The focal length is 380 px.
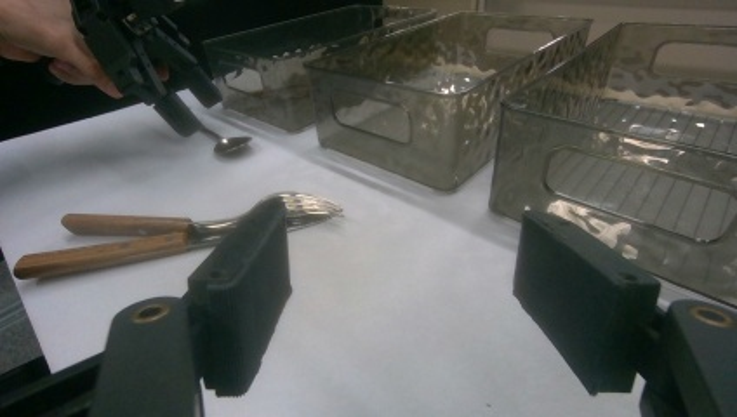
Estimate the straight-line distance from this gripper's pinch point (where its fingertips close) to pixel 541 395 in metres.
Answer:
0.11

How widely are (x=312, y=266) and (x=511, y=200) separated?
5.28 inches

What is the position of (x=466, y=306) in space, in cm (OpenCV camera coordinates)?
(5.3, 5.2, 20.1)

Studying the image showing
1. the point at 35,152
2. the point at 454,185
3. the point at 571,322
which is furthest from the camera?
the point at 35,152

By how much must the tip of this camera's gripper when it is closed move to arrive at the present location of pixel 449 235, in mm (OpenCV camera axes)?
(45, 11, 136)

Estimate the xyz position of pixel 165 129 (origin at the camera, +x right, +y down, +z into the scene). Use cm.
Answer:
(-23.0, -9.0, 42.8)

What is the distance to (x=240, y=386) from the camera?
7.0 cm

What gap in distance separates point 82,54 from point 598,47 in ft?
1.45

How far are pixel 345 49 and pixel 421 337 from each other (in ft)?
0.90

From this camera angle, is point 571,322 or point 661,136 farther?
point 661,136

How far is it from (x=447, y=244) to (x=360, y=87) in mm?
135

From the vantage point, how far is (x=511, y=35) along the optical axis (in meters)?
0.44

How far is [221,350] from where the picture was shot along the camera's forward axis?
0.07 meters

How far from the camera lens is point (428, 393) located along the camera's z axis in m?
0.16

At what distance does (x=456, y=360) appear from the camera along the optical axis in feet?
0.58

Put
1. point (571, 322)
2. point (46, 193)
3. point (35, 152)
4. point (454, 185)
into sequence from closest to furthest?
point (571, 322) < point (454, 185) < point (46, 193) < point (35, 152)

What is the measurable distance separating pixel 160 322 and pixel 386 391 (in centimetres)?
12.9

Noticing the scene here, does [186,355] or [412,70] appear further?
[412,70]

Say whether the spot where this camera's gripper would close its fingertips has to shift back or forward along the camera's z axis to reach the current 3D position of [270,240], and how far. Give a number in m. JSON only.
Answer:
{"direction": "back", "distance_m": 0.029}

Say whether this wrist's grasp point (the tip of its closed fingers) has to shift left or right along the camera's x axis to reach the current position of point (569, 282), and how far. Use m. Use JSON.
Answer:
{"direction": "right", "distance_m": 0.034}

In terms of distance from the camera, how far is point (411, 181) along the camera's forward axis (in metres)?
0.30

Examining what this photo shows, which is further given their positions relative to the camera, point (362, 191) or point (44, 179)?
point (44, 179)

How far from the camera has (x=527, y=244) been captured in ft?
0.31

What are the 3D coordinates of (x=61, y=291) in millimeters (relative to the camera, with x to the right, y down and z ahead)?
(-188, 51, 230)

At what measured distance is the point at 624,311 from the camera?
6.8 cm

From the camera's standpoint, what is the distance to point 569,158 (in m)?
0.30

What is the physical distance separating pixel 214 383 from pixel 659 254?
219mm
